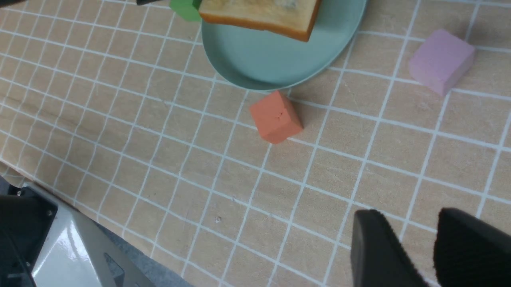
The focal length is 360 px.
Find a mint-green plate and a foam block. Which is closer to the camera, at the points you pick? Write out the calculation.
Mint-green plate: pixel (261, 60), depth ≈ 39.6 cm
Foam block: pixel (440, 63), depth ≈ 28.6 cm
Compare the depths: 28.6 < 39.6
Answer: foam block
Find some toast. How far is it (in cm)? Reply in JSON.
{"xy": [284, 17], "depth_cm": 34.5}
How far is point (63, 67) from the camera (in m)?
0.544
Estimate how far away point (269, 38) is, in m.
0.397
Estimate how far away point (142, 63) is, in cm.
47.5
